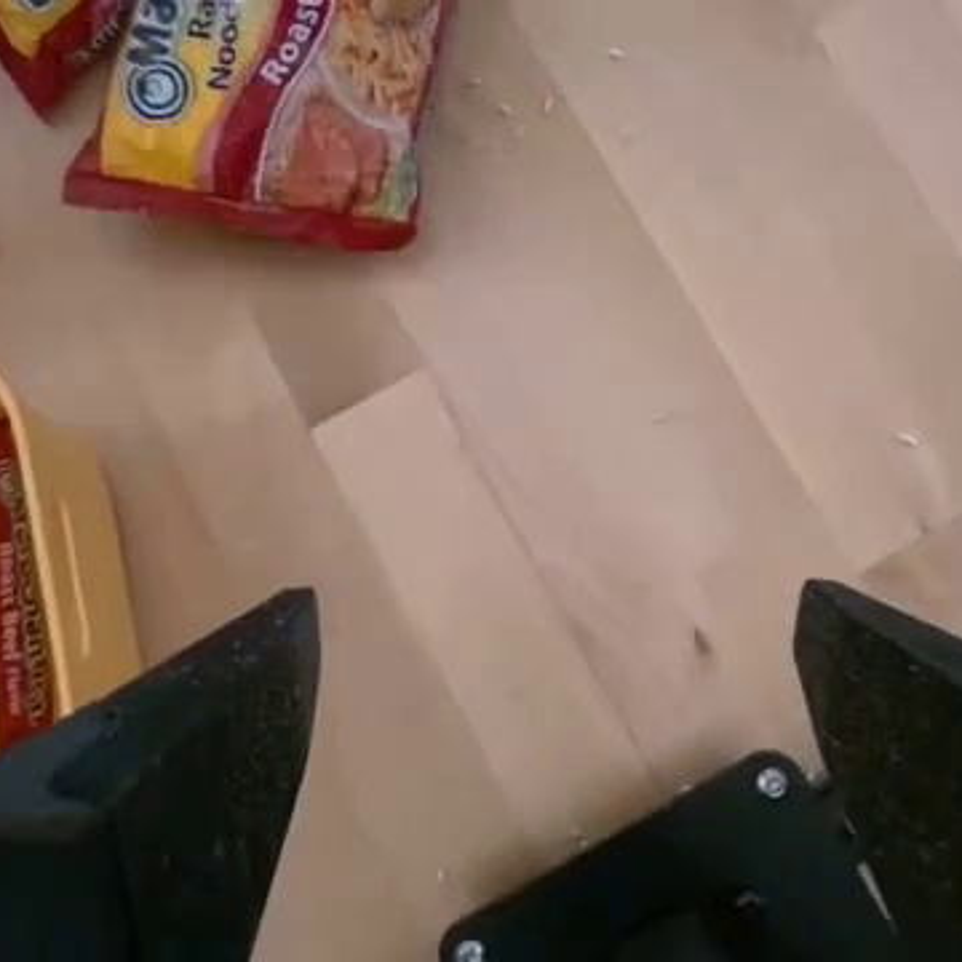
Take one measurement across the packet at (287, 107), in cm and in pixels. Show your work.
True size ≈ 9.1 cm
Edge pixels: (113, 81), (417, 127)
Size in pixels = √((417 - 113)² + (127 - 81)²) = 307 px
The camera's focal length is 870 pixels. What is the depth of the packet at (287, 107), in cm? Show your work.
Distance from the camera = focal length · true size / size in pixels = 870 · 9.1 / 307 = 25.8 cm
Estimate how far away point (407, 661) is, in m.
0.270
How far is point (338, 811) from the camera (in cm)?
26.4
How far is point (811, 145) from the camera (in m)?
0.293
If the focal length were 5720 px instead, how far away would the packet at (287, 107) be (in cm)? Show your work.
Distance from the camera = focal length · true size / size in pixels = 5720 · 9.1 / 307 = 169.6 cm
